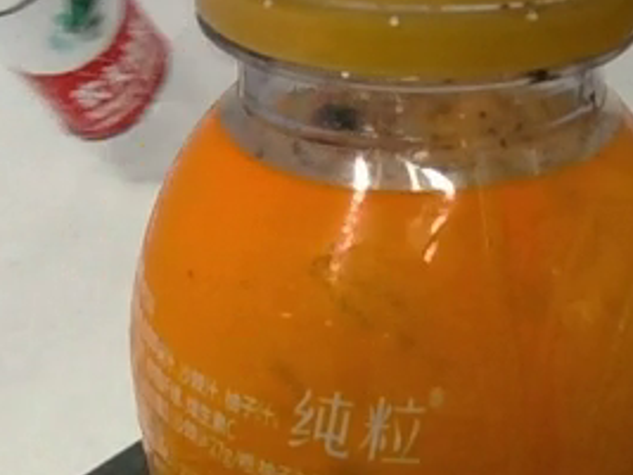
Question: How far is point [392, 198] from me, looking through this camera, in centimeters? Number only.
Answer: 8

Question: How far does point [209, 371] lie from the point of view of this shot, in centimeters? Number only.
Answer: 9

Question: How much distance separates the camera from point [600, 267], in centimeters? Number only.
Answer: 9

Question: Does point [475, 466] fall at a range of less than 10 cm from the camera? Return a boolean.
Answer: True

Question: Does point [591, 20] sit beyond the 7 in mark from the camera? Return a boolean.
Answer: False

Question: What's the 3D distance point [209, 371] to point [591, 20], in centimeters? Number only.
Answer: 4

